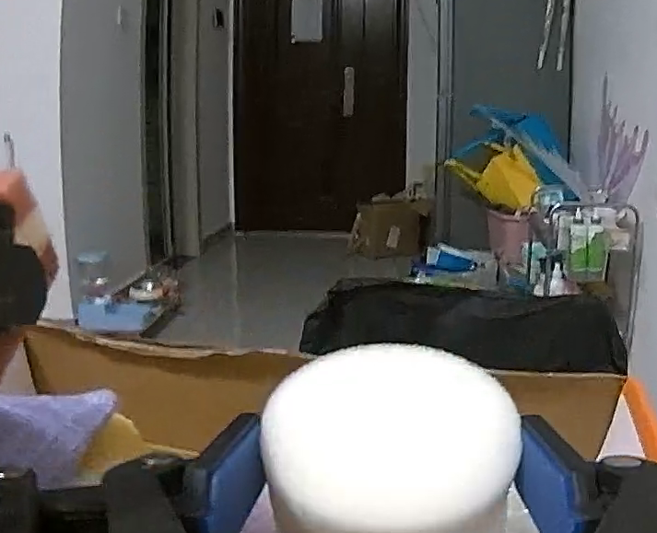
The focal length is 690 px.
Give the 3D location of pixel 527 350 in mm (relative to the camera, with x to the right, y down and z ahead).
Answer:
(298, 127, 1000)

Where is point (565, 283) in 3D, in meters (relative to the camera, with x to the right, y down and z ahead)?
(0.630, 0.045, 1.759)

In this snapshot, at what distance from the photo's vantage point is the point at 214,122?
14.364ft

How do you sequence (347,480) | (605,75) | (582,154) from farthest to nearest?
1. (582,154)
2. (605,75)
3. (347,480)

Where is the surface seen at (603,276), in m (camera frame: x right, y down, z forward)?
(0.689, 0.026, 1.635)

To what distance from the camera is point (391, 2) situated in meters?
4.328

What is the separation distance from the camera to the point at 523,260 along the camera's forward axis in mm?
2266

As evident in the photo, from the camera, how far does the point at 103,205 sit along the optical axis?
2.959 meters

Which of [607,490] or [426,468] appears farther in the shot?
[426,468]

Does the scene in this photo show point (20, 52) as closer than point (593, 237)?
No

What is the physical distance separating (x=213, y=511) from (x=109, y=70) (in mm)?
3097

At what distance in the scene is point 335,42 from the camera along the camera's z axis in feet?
14.580

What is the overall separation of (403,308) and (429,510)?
0.974m

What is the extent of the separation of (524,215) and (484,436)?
89.25 inches

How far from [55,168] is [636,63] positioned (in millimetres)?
2117

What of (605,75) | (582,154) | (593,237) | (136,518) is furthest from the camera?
(582,154)

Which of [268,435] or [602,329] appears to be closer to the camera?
[268,435]

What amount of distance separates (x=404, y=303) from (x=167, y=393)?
0.766 metres

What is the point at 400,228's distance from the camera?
406.9 centimetres

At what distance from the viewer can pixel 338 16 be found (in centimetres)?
439.8

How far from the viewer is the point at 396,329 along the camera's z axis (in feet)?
3.544

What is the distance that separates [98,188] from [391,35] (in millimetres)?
2384

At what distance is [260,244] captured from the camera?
4.438 metres
